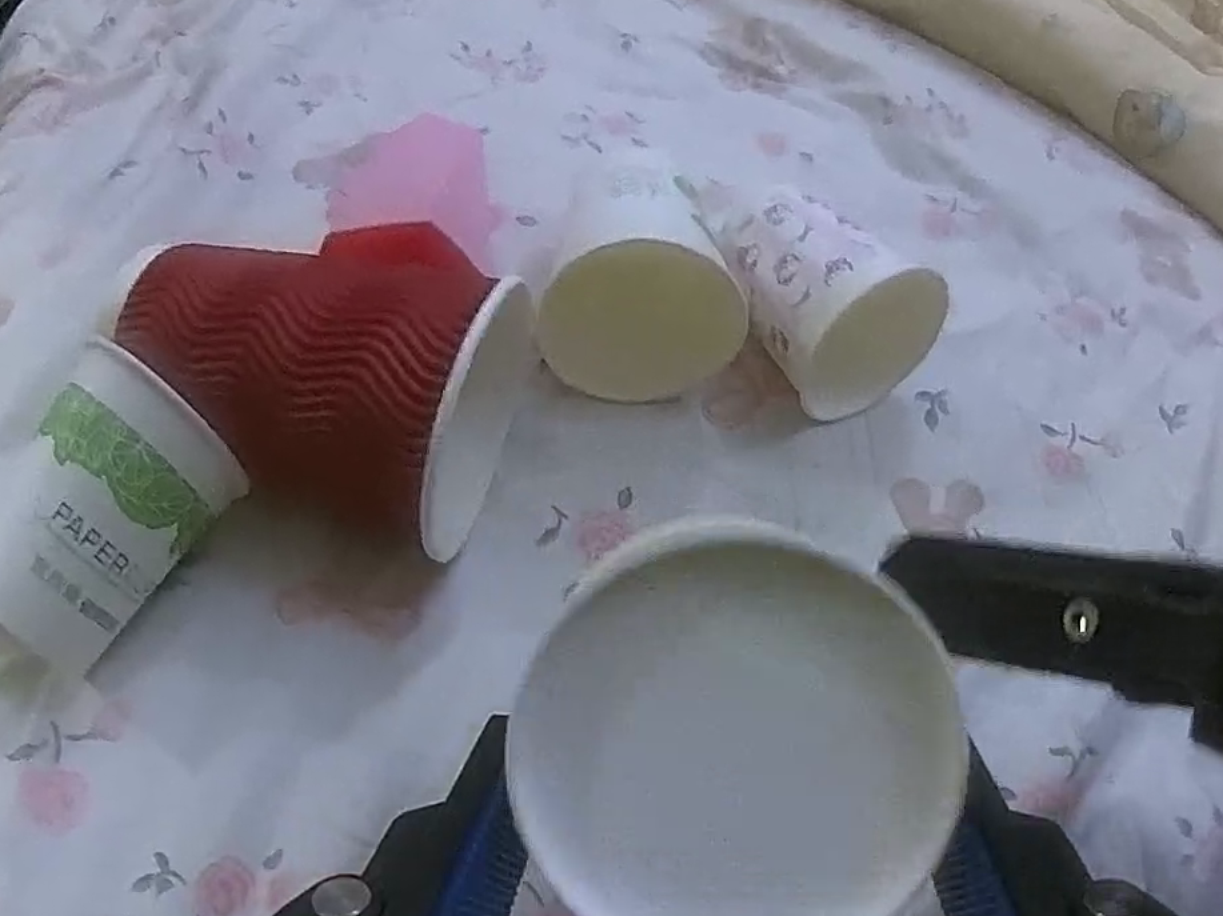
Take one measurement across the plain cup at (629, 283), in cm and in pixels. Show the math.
Actual span: about 6.7 cm
Edge pixels: (536, 338), (710, 237)
Span in pixels = sqrt((710 - 536)^2 + (338 - 237)^2) = 201 px
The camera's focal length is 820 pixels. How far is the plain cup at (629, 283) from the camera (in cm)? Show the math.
Distance from the camera = focal length * actual span / span in pixels = 820 * 6.7 / 201 = 27.3 cm
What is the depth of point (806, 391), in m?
0.28
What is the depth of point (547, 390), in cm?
29.1
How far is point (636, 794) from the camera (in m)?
0.09
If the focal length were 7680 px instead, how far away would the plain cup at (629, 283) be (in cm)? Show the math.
Distance from the camera = focal length * actual span / span in pixels = 7680 * 6.7 / 201 = 256.0 cm
